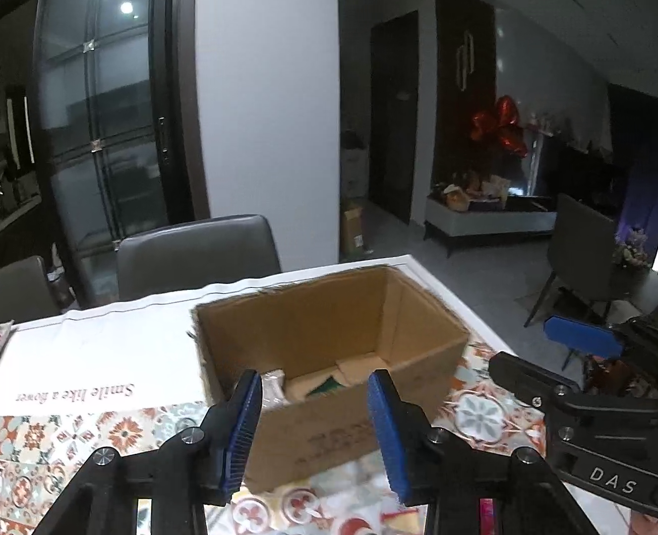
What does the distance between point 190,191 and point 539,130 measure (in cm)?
316.3

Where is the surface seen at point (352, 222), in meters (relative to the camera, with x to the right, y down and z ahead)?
(0.120, -0.230, 1.559)

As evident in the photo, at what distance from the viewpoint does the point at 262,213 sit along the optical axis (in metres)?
1.373

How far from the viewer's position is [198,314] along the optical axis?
0.289 m

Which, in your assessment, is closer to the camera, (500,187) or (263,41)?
(263,41)

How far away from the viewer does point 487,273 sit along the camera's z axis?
2.171 metres

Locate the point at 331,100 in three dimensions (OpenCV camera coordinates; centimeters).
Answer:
(1.6, -73.8, 122.3)

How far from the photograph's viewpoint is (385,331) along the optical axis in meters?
0.408

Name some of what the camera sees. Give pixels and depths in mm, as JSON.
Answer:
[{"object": "open cardboard box", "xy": [334, 424], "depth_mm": 229}]

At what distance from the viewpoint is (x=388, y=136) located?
3.033 m

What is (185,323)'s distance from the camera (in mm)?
505

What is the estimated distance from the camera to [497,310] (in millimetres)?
1748

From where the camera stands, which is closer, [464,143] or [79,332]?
[79,332]

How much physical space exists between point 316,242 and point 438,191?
54.09 inches

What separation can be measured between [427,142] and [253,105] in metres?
1.751

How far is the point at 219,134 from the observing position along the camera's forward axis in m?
1.144

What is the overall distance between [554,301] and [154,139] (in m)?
2.603

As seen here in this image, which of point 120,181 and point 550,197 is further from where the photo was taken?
point 550,197
